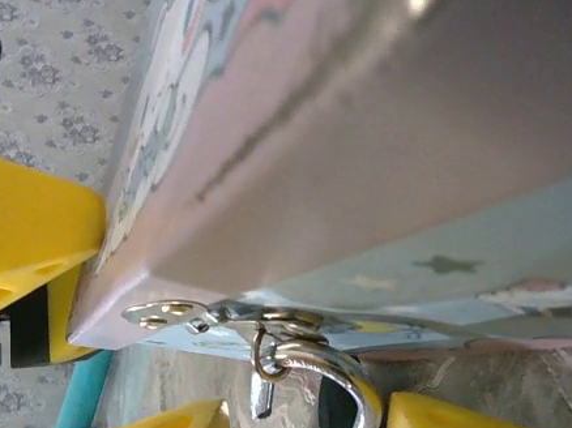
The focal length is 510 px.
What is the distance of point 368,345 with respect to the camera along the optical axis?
0.114 metres

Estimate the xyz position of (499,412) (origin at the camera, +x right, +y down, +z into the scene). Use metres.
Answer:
(0.042, 0.039, 0.096)

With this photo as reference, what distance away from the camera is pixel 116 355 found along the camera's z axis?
520mm

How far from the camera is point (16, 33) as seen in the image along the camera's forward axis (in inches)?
25.47

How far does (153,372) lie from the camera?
0.362 meters

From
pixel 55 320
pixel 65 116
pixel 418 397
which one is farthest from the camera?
pixel 65 116

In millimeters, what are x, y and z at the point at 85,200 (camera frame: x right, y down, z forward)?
(-48, -3, 124)

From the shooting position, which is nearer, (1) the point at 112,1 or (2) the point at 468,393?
(2) the point at 468,393

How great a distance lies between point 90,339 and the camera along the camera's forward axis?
139mm

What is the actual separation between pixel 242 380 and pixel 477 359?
5.12 inches

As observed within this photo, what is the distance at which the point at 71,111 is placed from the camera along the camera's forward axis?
0.667m

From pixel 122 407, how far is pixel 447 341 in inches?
15.63

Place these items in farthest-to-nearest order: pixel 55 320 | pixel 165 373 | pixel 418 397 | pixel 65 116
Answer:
pixel 65 116, pixel 165 373, pixel 55 320, pixel 418 397

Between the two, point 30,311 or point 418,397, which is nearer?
point 418,397

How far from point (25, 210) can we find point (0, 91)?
0.617m

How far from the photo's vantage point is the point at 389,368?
0.130 meters

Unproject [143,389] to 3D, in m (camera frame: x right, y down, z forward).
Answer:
(-0.106, 0.130, 0.378)

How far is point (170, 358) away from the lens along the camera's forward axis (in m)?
0.331

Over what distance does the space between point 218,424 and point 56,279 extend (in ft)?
0.374

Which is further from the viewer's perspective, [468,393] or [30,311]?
[30,311]

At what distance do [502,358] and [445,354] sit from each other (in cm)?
1.3

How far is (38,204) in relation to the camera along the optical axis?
0.380 ft

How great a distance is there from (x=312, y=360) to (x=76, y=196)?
0.068 metres
